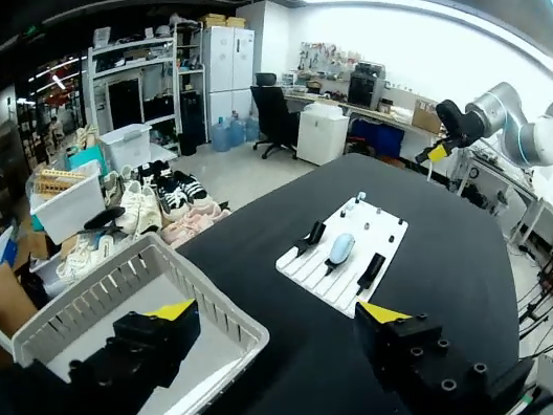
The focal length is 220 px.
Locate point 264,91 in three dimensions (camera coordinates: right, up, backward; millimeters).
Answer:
(-135, 1288, -2215)

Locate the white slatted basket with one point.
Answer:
(190, 295)

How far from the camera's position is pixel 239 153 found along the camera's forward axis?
2.942 m

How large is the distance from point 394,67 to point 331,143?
1.643 meters

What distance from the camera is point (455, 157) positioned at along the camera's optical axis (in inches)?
90.79

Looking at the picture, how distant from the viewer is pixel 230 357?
0.746 ft

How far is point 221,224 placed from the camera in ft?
1.476

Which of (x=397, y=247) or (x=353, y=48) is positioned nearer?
(x=397, y=247)

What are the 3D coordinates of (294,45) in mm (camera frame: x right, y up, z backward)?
(312, 2904, -3168)

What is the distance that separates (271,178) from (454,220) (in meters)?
1.941

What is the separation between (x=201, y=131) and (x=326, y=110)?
1885 mm

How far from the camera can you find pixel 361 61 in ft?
8.419

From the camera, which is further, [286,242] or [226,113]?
[226,113]

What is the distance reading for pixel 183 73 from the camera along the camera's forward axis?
2.466m

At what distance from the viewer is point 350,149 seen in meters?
2.652

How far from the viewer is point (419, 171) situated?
8.970 feet

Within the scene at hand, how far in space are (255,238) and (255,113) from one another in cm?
354.5

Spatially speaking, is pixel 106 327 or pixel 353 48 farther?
pixel 353 48
